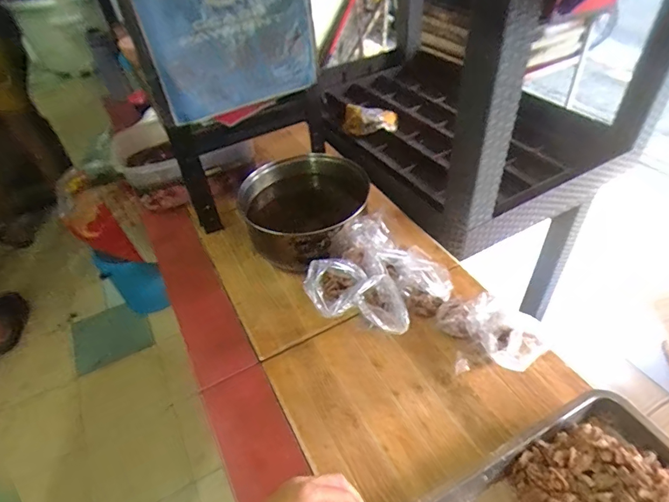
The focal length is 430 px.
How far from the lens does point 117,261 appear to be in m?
1.585

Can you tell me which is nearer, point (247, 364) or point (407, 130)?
point (247, 364)

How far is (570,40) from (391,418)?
1529mm

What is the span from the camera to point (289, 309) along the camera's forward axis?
74.2cm

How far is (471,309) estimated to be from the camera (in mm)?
633

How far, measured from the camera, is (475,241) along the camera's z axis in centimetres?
90.4

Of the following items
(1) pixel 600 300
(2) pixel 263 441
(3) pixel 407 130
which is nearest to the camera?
(2) pixel 263 441

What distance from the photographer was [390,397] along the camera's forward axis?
624 mm

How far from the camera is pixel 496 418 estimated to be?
0.597 m

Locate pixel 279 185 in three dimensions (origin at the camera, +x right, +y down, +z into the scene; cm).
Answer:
(-11.5, -13.6, 89.1)

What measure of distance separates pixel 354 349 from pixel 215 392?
224 millimetres

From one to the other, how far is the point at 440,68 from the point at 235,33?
982mm

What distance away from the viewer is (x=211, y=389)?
2.147ft

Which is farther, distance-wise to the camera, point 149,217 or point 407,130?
point 149,217

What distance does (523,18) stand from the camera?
593mm

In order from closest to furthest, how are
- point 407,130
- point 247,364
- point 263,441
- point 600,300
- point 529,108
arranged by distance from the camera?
point 263,441
point 247,364
point 529,108
point 407,130
point 600,300

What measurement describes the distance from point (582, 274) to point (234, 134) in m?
1.288

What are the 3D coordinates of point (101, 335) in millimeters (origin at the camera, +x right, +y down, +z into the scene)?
(-928, 338, 1703)

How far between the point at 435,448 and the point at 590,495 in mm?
177

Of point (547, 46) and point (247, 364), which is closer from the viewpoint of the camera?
point (247, 364)

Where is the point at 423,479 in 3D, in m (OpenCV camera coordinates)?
(0.113, 0.291, 0.544)

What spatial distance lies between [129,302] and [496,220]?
5.170ft

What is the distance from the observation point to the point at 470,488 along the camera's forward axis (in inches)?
19.92
